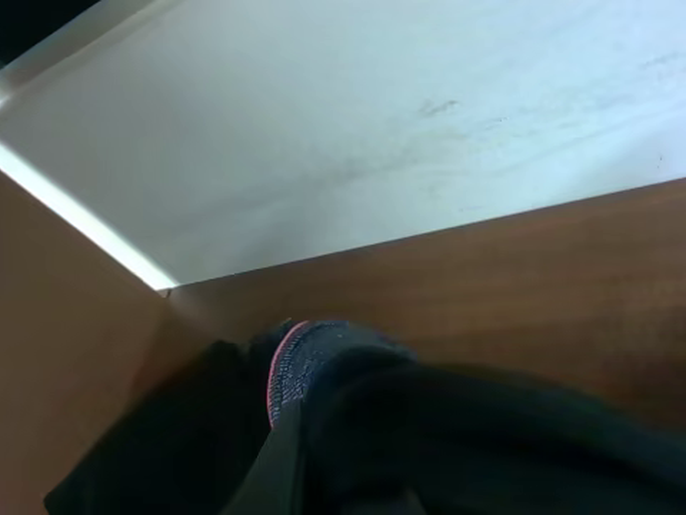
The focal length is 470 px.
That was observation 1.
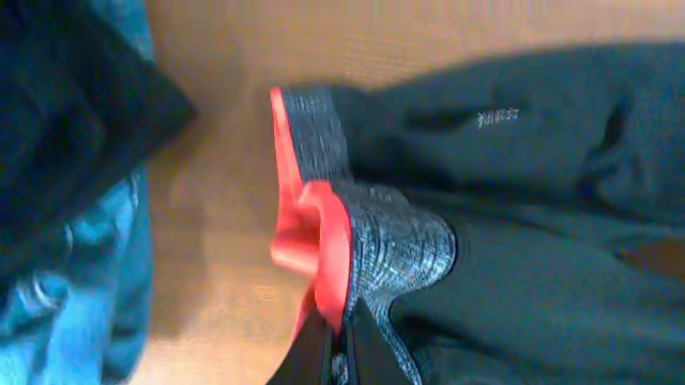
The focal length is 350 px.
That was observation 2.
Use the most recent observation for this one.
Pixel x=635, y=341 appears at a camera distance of 0.263 m.
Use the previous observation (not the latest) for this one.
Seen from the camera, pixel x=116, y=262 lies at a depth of 0.690 m.
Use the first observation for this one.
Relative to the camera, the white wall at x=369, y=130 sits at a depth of 0.490 m.
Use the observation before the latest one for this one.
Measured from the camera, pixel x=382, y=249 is 0.618 m away.
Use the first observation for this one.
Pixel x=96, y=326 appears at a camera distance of 0.644 m.
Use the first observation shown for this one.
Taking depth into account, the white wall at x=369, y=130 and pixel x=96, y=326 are 0.469 m apart.
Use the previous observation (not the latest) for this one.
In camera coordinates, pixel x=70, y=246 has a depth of 0.628 m.
